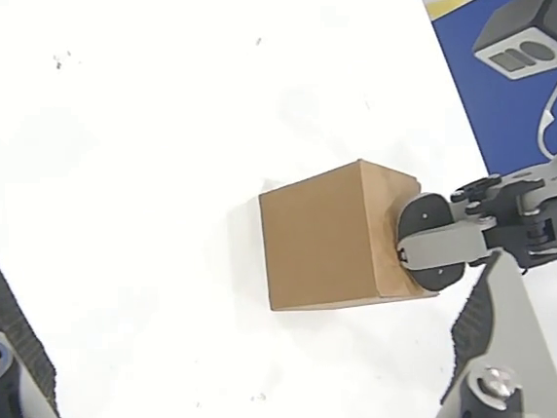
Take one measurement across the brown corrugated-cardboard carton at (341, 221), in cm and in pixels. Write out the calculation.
True size ≈ 8.2 cm
Opposite edges: (335, 170), (352, 305)
Size in the image = √((352 − 335)² + (305 − 170)²) = 136 px
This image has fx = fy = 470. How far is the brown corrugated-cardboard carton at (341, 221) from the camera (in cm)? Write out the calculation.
Distance from the camera = focal length × true size / size in the image = 470 × 8.2 / 136 = 28.3 cm
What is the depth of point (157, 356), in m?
0.241
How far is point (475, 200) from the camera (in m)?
0.289
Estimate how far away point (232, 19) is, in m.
0.345
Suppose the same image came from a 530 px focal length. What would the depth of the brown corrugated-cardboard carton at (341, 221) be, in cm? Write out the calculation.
Distance from the camera = focal length × true size / size in the image = 530 × 8.2 / 136 = 32.0 cm
